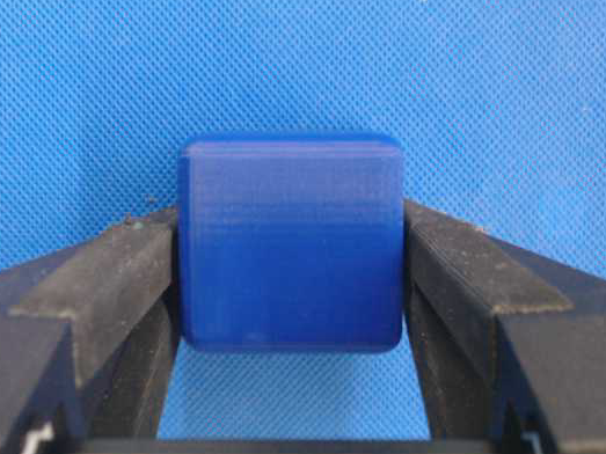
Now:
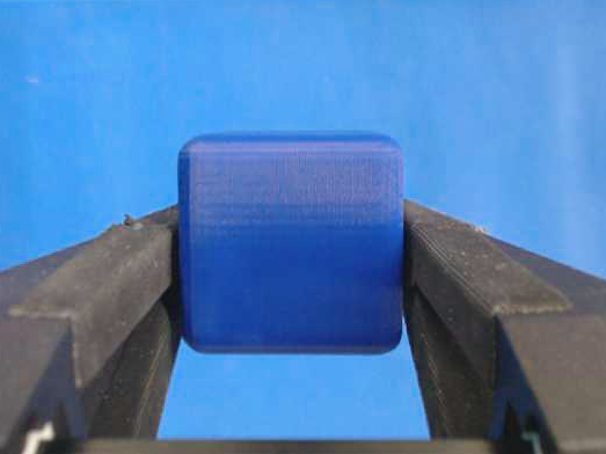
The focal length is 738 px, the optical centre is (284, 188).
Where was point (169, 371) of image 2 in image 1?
on the gripper
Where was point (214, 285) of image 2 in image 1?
moved
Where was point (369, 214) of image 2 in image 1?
moved
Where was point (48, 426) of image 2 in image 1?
on the gripper
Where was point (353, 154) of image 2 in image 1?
moved
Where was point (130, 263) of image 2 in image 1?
on the gripper
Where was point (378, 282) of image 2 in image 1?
moved
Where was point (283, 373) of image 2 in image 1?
out of view
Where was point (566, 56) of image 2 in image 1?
out of view
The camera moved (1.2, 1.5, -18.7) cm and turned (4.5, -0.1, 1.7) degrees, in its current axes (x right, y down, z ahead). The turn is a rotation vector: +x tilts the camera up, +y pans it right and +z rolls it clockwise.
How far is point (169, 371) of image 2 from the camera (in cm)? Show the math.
Same point in image 1: it moves with the camera, so can't triangulate
Depth ≈ 14.4 cm
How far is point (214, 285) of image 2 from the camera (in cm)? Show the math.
Same point in image 1: it moved, so can't triangulate
Depth ≈ 13.5 cm
